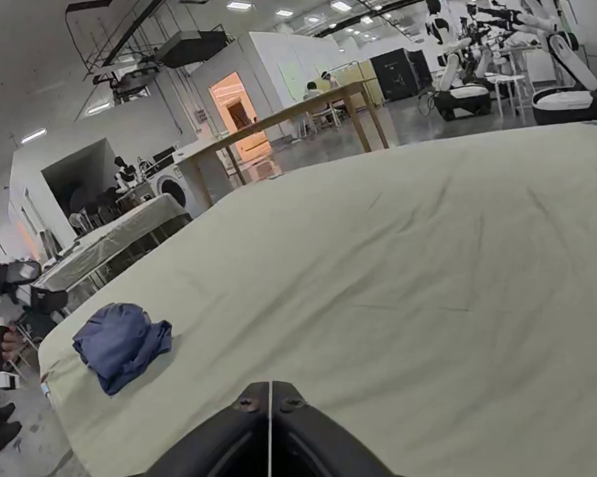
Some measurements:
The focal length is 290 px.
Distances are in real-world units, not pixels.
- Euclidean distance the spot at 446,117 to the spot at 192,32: 5.8 m
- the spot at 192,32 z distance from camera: 5.5 m
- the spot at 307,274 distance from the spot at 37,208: 7.4 m
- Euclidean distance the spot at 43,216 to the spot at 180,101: 4.7 m
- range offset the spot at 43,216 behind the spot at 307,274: 4.5 m
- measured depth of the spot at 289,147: 6.6 m
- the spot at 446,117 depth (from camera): 3.1 m
